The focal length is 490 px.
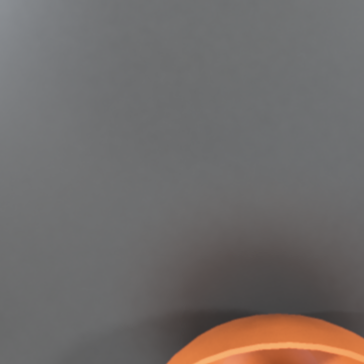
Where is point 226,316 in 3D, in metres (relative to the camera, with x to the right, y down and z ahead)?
(0.024, 0.074, 0.267)

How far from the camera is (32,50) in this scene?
0.213 m

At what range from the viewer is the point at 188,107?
220 millimetres

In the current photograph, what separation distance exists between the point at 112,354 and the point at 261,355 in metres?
0.086

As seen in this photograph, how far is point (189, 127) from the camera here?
0.734 feet

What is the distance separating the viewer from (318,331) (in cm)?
21.2

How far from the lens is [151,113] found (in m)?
0.222

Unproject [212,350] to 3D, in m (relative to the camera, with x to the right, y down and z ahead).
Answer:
(0.013, 0.073, 0.211)

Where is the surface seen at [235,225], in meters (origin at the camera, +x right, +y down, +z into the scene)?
(0.027, 0.022, 0.243)

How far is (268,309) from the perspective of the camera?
0.263 m

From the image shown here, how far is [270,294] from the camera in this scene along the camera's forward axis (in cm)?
25.9

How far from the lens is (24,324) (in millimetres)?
277

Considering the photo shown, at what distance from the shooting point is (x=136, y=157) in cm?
23.1
